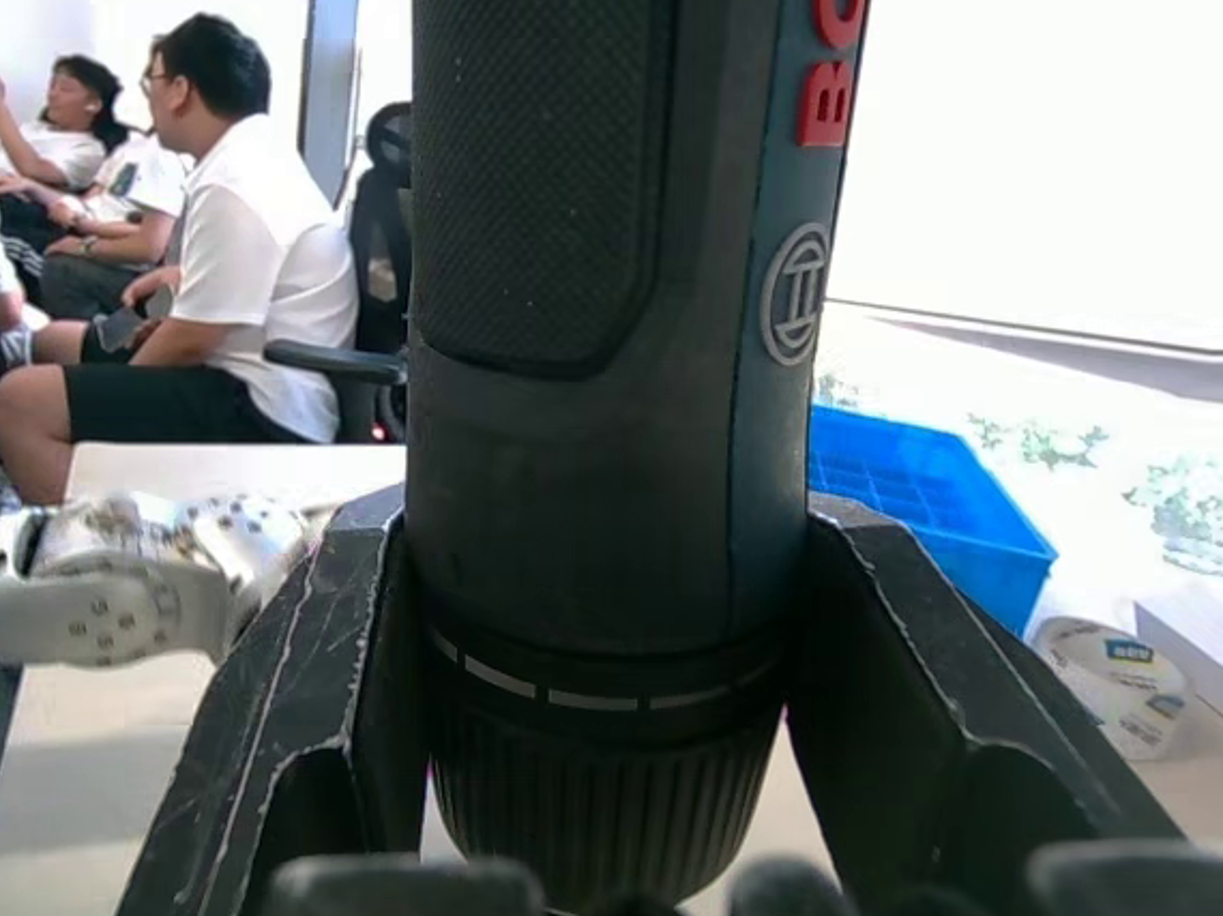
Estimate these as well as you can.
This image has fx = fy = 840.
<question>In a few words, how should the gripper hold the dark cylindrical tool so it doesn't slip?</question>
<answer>Firmly, around its body</answer>
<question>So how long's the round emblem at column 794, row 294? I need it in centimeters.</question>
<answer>1.1 cm</answer>
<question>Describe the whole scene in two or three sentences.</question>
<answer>A black gripper holds a dark cylindrical tool with red raised lettering and a round emblem on its side. Behind it are a pale work surface, a blue plastic bin and a roll of clear tape on the right, and a white robot arm on the left. Several people in white shirts are sitting in the background at the upper left.</answer>
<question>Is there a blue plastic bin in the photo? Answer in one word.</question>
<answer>Yes</answer>
